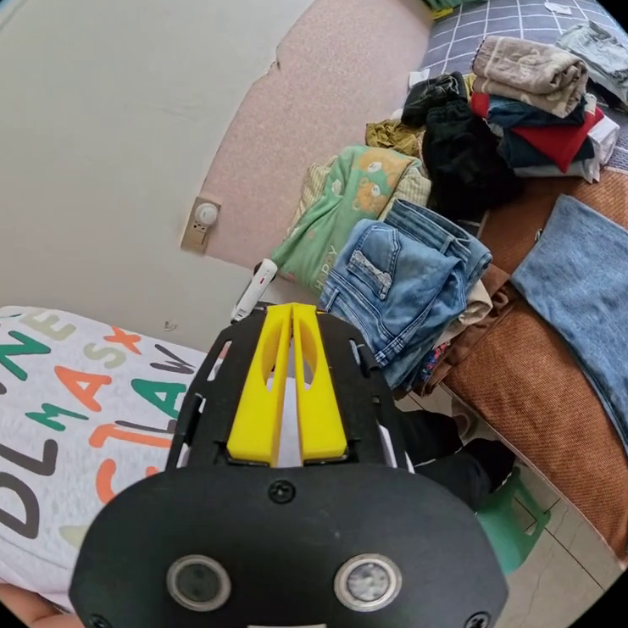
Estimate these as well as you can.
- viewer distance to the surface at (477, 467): 39.9 centimeters
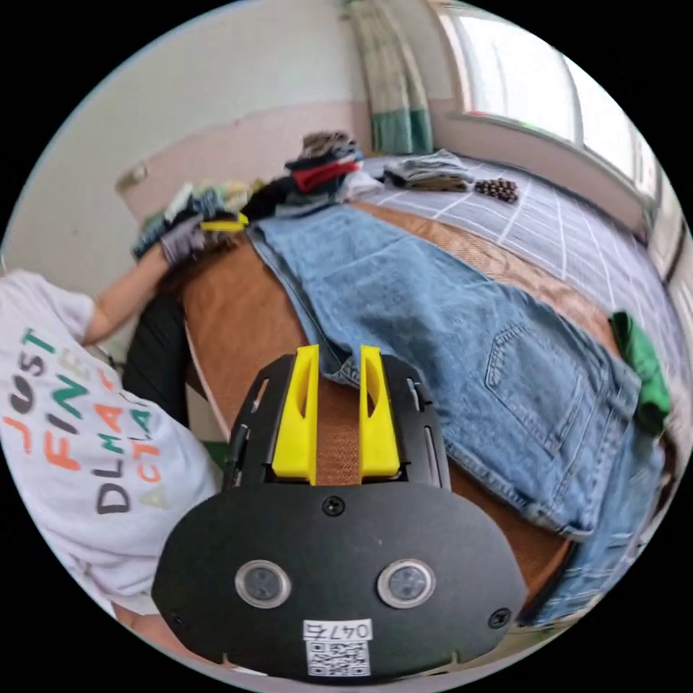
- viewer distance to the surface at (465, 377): 29.1 centimeters
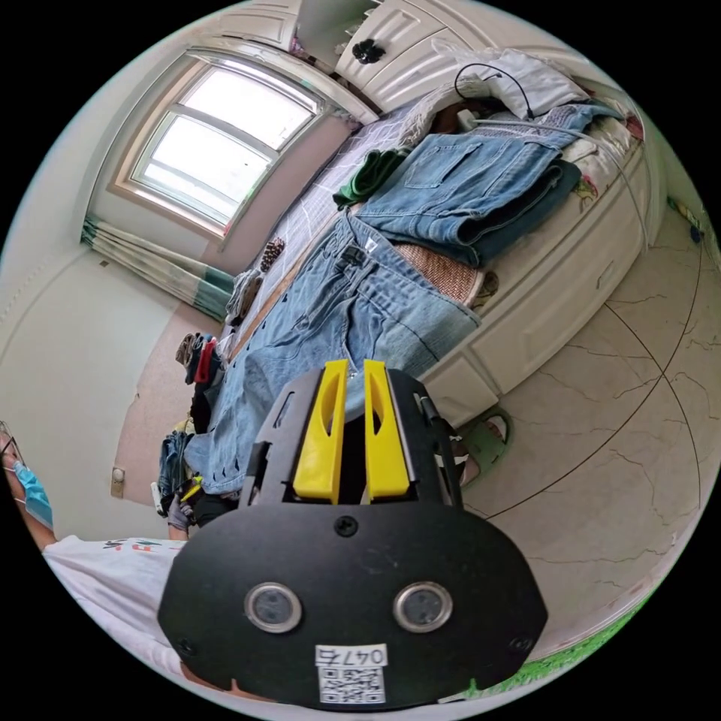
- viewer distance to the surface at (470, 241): 21.9 centimeters
